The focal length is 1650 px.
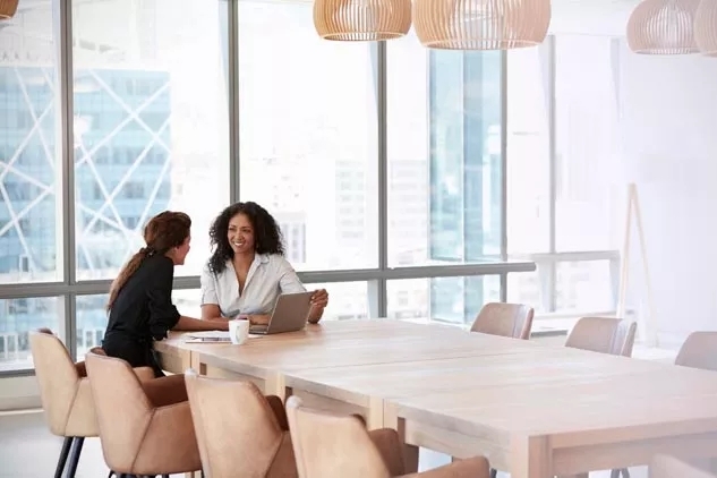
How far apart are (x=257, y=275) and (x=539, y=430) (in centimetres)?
466

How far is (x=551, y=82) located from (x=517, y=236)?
1.62 metres

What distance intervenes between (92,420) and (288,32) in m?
6.24

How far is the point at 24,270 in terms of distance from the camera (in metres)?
11.9

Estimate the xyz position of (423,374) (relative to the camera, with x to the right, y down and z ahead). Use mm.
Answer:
(253, 530, 6465)

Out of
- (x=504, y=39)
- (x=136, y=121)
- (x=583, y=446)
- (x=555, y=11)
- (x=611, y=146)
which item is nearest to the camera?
(x=583, y=446)

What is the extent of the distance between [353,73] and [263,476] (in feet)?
26.5

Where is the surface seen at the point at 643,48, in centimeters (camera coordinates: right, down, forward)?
(165, -110, 952)

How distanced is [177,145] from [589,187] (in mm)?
6117

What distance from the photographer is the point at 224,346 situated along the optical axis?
7.88 meters

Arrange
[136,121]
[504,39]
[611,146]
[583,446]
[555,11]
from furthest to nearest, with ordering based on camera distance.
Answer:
[611,146] > [555,11] > [136,121] > [504,39] > [583,446]

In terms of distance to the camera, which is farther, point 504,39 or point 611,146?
point 611,146

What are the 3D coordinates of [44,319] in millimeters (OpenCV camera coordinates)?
(-2279, 588, 11997)

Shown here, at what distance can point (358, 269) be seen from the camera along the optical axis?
532 inches

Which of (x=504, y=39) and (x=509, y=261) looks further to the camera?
(x=509, y=261)

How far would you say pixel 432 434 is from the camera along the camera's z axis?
5.37m

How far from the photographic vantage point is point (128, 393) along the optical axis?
6.64 meters

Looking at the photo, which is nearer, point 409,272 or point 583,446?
point 583,446

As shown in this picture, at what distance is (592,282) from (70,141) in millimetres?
6832

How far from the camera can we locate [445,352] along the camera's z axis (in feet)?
24.3

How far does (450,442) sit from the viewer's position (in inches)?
207

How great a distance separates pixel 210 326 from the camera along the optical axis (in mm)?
8743

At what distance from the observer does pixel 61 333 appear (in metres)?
12.1
